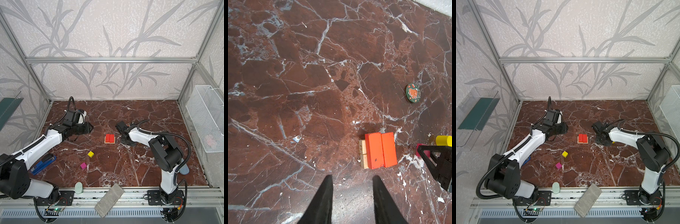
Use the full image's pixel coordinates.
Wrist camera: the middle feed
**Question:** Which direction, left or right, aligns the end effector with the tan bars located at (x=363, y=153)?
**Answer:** Right.

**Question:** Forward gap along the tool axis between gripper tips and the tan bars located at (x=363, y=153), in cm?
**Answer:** Approximately 12.1 cm.

